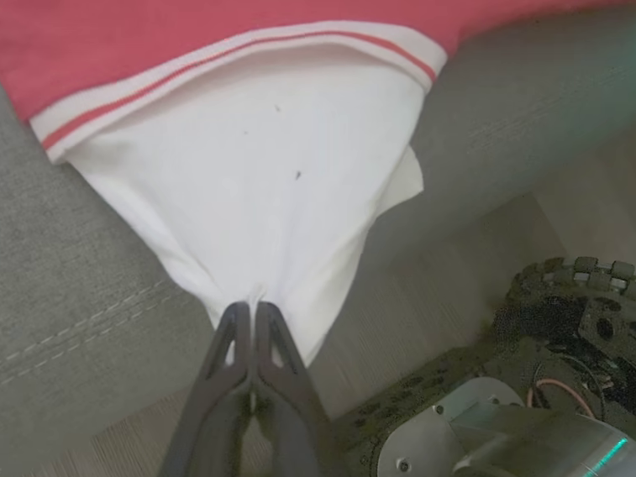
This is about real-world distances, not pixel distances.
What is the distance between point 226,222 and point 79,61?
76mm

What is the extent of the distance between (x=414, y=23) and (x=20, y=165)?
0.154 metres

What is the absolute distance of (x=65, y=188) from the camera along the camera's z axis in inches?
5.29

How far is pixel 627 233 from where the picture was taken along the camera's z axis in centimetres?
82.1

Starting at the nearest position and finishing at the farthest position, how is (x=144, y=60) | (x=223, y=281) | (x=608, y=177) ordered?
(x=223, y=281)
(x=144, y=60)
(x=608, y=177)

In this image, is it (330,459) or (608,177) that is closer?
(330,459)

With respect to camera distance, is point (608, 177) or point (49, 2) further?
point (608, 177)

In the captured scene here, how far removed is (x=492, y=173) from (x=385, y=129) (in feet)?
0.357

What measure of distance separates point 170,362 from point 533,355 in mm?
405

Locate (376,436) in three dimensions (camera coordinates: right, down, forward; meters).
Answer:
(0.053, 0.182, 0.384)

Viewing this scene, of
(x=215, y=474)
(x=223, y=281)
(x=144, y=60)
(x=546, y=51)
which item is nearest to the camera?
(x=215, y=474)

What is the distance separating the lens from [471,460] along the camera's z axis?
1.044 feet

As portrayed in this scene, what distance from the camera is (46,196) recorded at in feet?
0.432

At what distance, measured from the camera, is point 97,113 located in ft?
0.404

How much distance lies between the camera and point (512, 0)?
0.625 feet

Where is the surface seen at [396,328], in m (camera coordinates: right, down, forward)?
(0.097, 0.113, 0.533)

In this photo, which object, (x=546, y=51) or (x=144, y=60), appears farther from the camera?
(x=546, y=51)

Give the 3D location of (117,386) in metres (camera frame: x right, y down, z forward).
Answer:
(-0.078, 0.058, 0.148)

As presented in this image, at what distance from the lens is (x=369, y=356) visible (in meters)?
0.504

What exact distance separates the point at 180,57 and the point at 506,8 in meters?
0.143

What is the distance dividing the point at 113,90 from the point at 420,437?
1.252 ft

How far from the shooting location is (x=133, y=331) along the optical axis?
14.7 cm

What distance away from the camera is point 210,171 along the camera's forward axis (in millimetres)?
129
